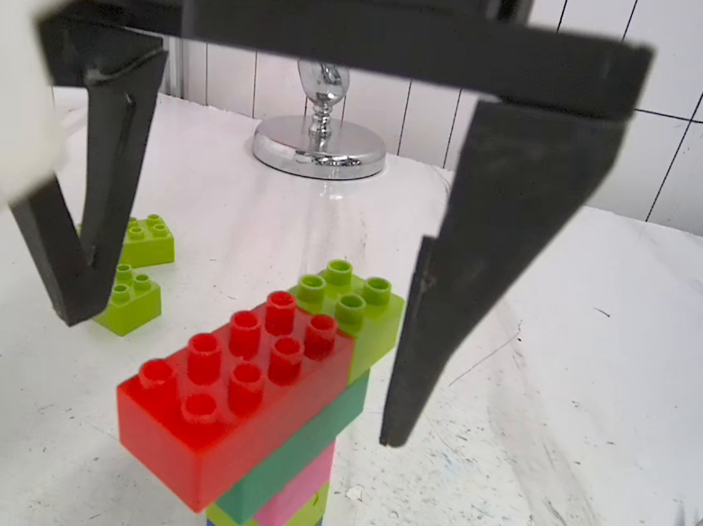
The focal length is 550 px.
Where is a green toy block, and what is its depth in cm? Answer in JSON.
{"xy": [133, 309], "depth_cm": 30.4}
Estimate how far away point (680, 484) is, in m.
0.259
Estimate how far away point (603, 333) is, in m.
0.360
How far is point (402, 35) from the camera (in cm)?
8.0
